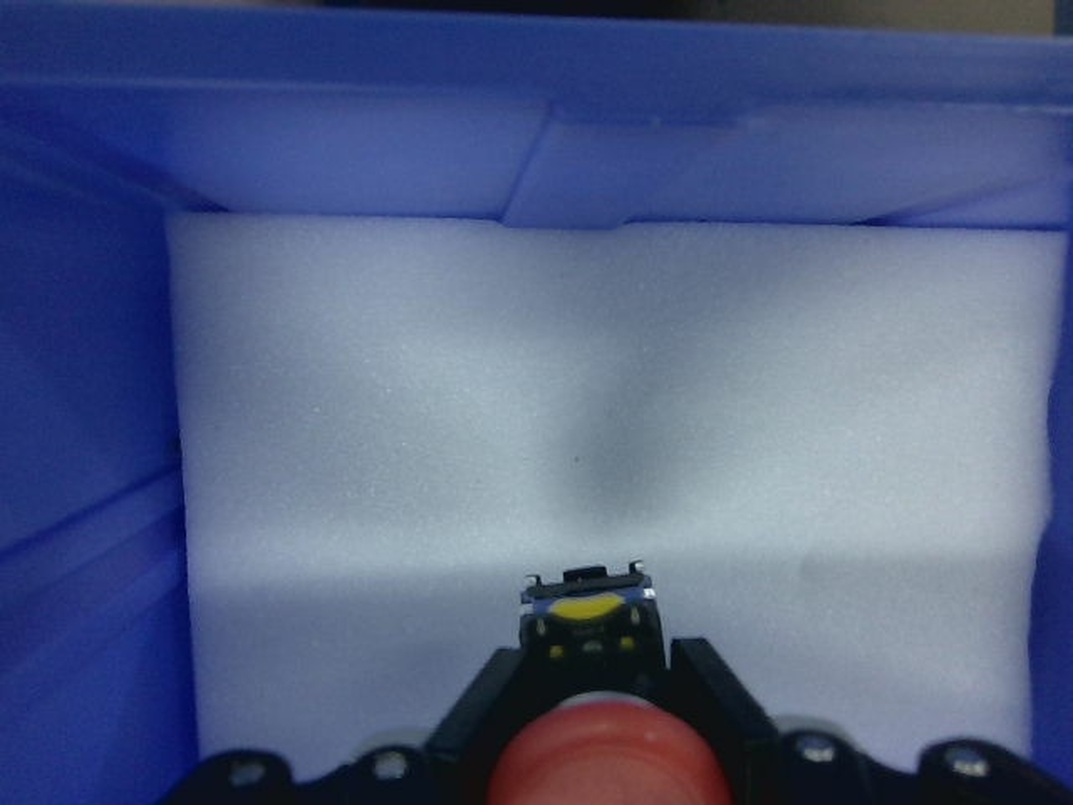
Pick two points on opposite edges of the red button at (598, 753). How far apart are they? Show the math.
Real size ≈ 3.0 cm
Edges: (505, 753), (711, 753)
Size in the image = 711 - 505 = 206 px
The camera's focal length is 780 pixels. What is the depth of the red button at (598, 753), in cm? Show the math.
Depth = focal length × real size / size in the image = 780 × 3.0 / 206 = 11.4 cm
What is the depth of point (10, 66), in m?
0.104
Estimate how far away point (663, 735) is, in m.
0.117
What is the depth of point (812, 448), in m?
0.238
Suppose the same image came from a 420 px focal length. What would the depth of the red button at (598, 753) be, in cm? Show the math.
Depth = focal length × real size / size in the image = 420 × 3.0 / 206 = 6.1 cm
